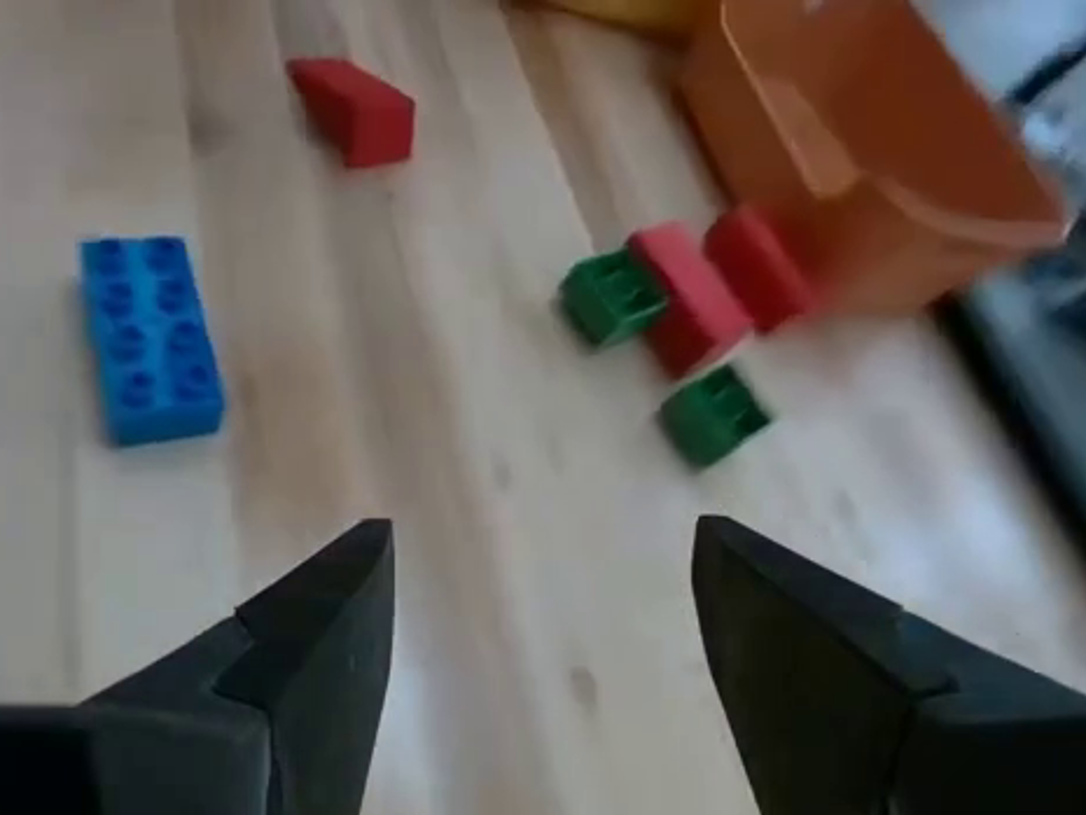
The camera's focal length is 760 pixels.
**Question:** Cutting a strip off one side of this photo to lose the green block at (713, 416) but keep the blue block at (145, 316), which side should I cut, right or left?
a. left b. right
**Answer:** b

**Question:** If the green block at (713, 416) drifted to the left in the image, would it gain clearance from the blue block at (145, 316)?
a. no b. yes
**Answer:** a

